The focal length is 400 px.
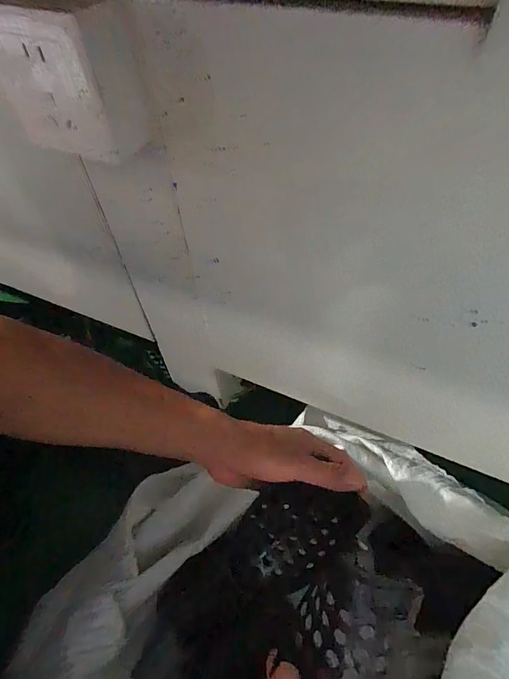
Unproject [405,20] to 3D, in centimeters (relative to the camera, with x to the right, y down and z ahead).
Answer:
(7.3, -15.4, 19.2)

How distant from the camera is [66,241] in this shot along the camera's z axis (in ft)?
1.63

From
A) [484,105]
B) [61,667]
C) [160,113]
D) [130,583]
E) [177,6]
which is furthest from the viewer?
[130,583]

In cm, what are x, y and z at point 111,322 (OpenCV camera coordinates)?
(-21.4, -2.5, 59.8)

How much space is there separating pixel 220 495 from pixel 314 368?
24.2 centimetres

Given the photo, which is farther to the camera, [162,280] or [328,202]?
[162,280]

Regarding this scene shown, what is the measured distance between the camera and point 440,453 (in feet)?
1.49

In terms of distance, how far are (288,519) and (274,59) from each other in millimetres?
378

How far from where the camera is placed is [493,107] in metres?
0.21

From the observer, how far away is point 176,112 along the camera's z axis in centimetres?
28.5

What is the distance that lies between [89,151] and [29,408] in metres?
0.20

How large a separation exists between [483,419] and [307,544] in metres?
0.21

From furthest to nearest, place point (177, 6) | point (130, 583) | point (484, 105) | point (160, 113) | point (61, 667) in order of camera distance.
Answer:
point (130, 583) → point (61, 667) → point (160, 113) → point (177, 6) → point (484, 105)

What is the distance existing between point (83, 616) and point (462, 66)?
0.54 metres

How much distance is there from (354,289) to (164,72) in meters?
0.21

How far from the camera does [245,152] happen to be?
0.925ft

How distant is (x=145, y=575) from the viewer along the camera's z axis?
45.8cm

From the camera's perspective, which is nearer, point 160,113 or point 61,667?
point 160,113

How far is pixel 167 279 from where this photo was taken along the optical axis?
1.482 ft

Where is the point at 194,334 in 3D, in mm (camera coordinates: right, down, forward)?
(-78, -5, 516)

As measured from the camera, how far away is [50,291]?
0.61 meters

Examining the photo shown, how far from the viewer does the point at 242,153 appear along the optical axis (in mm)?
284

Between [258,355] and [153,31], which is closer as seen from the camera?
[153,31]
